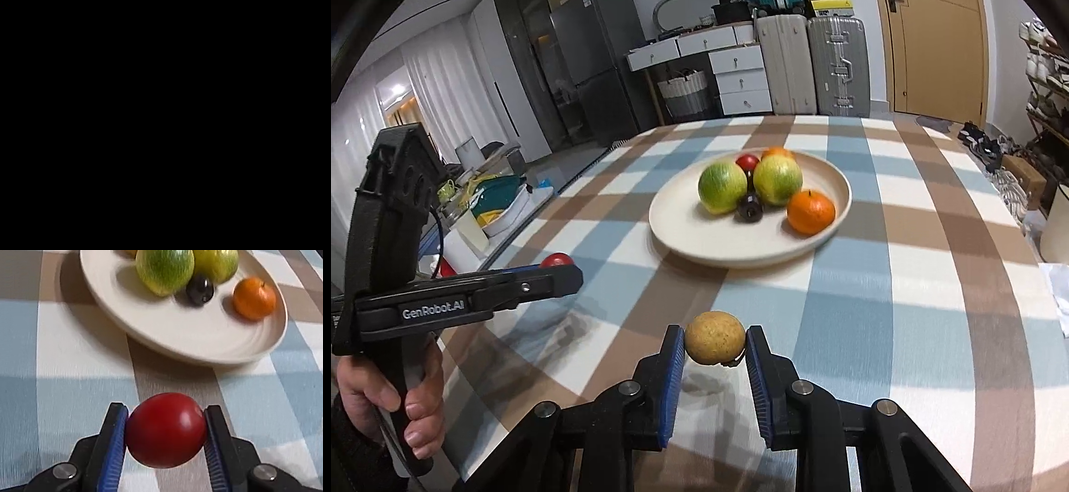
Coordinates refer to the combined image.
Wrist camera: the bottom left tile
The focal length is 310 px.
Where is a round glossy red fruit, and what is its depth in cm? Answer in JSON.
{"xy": [166, 436], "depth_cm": 10.5}
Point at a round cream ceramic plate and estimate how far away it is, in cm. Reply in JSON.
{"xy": [214, 340], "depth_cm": 25.3}
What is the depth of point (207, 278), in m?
0.262
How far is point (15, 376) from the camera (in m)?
0.175
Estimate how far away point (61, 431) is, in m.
0.166
